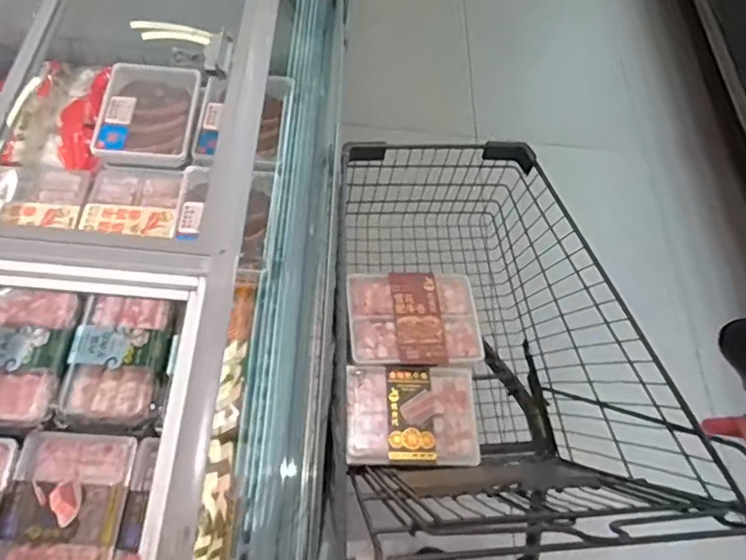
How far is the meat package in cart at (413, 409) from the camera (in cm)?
99.3
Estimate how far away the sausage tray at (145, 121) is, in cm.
115.6
